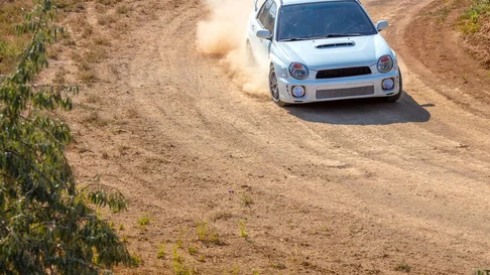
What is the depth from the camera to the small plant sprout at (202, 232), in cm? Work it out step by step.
Opposite edges: (202, 221), (202, 241)
Actual size parallel to the image plane: about 20.3 cm
Size in pixels = 241 - 221 = 20 px
Focal length: about 1670 px
Depth = focal length * actual size / size in pixels = 1670 * 20.3 / 20 = 1695.0 cm
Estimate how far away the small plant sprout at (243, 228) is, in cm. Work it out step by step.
Opposite edges: (240, 219), (244, 238)
Actual size parallel to the image plane: about 19.7 cm
Size in pixels = sqrt((244 - 240)^2 + (238 - 219)^2) = 19 px
Depth = focal length * actual size / size in pixels = 1670 * 19.7 / 19 = 1731.5 cm
